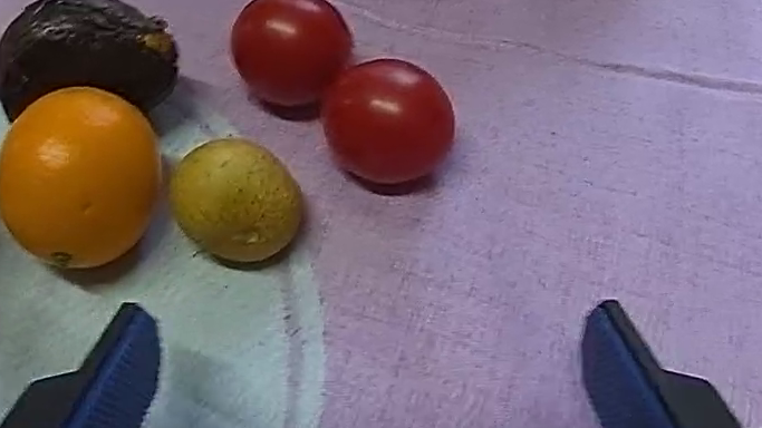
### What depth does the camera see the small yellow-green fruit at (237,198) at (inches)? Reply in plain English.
The small yellow-green fruit at (237,198) sits 5.3 in from the camera.

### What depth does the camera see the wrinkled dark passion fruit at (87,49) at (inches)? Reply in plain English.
The wrinkled dark passion fruit at (87,49) sits 5.7 in from the camera.

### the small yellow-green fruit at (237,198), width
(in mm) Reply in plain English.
To grasp the small yellow-green fruit at (237,198), the gripper must open about 29 mm.

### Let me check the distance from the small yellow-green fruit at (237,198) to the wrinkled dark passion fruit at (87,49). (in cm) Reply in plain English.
The small yellow-green fruit at (237,198) and the wrinkled dark passion fruit at (87,49) are 5.0 cm apart.

